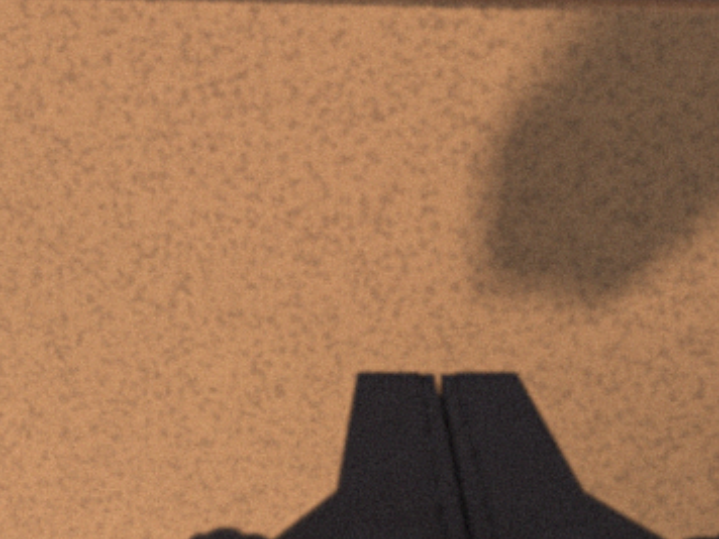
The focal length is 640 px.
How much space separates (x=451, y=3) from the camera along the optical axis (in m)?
0.088

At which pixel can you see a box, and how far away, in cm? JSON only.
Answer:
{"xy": [310, 204], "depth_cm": 10.2}

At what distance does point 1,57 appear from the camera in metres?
0.097

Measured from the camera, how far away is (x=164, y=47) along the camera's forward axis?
94mm

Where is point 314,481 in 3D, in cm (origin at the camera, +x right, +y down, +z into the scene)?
(-0.9, 4.0, 12.7)

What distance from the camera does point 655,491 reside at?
119 mm

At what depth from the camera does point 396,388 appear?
0.275 feet

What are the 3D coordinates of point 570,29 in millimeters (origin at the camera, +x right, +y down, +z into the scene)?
(29, -33, 87)

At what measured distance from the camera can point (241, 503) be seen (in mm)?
131

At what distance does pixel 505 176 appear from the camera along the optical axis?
0.097 meters

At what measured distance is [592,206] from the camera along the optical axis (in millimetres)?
97
